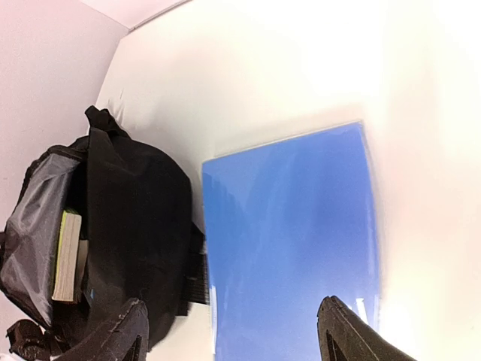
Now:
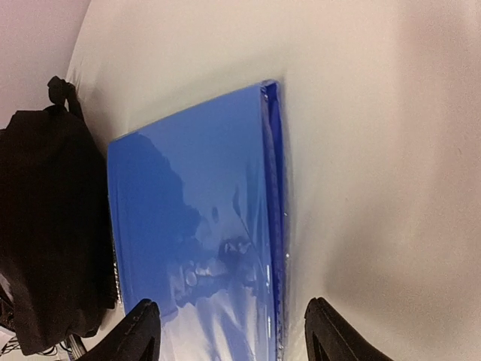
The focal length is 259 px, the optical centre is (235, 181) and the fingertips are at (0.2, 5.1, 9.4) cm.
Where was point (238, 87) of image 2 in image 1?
[328, 126]
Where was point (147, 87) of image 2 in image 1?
[224, 123]
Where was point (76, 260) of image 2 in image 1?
[171, 264]
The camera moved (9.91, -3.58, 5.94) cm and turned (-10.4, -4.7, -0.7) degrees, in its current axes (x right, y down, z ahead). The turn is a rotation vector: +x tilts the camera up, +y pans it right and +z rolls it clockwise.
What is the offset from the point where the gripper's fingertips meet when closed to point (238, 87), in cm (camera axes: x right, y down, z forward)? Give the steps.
Same point in image 1: (328, 126)
Lens distortion: too large to triangulate
Estimated depth: about 13.6 cm
Right of the camera: about 0.2 cm
Down from the camera: about -5.1 cm
Offset = (right, down, depth) - fingertips = (0.2, -5.1, 13.6) - (0.2, 5.1, 9.4) = (0.0, -10.2, 4.2) cm
Would closing now pinch that exact spot? no
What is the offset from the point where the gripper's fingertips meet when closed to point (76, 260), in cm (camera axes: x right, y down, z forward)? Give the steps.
Same point in image 1: (171, 264)
Lens distortion: too large to triangulate
Estimated depth: about 19.4 cm
Right of the camera: about -14.2 cm
Down from the camera: about 7.1 cm
Offset = (right, down, depth) - fingertips = (-14.2, 7.1, 19.4) - (0.2, 5.1, 9.4) = (-14.4, 2.0, 10.0) cm
Would closing now pinch that exact spot? no
